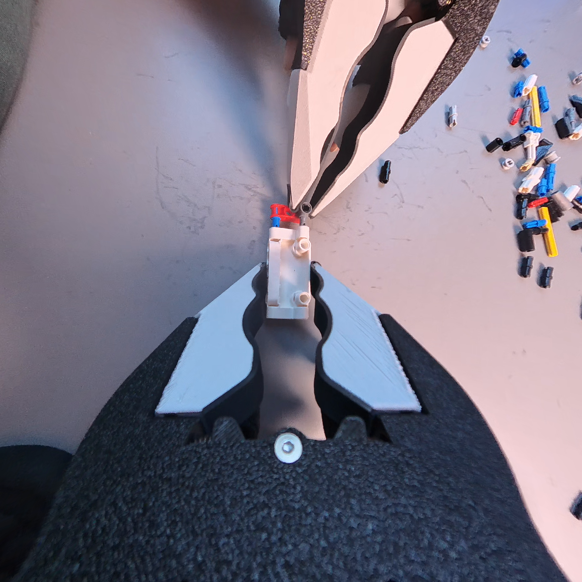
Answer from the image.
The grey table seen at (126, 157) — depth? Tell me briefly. The depth is 15.4 centimetres.
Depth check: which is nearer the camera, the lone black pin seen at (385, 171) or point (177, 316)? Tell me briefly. Point (177, 316) is nearer.
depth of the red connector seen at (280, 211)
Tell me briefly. Close to 15.6 centimetres.
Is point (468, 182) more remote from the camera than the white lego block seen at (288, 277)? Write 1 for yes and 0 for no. 1
